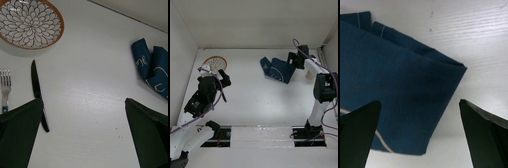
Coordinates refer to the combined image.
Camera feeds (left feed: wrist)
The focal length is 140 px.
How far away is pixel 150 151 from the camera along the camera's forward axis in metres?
0.088

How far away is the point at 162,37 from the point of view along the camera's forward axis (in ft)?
2.102

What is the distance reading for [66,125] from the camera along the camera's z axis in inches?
15.35

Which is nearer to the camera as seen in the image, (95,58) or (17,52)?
(17,52)

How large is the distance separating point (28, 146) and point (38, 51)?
370 mm

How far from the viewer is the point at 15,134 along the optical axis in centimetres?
9.6

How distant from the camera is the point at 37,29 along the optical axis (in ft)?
1.473

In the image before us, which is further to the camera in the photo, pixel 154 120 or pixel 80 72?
pixel 80 72

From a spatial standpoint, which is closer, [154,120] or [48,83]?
[154,120]

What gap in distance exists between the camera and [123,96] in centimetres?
47.4

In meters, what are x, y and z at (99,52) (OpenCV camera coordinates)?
(0.056, -0.116, 0.502)

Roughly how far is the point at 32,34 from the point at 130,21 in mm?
423

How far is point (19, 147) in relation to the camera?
10.1cm

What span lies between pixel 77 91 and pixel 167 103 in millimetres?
366

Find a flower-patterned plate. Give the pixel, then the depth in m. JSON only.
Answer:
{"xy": [27, 23], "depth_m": 0.446}

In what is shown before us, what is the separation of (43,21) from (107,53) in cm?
24.6

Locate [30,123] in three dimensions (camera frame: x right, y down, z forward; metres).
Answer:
(-0.046, 0.035, 0.120)

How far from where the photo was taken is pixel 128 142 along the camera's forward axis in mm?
428

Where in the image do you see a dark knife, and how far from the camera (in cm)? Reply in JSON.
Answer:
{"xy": [37, 91], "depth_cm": 39.4}

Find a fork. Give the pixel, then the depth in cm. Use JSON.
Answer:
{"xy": [5, 87], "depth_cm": 37.4}
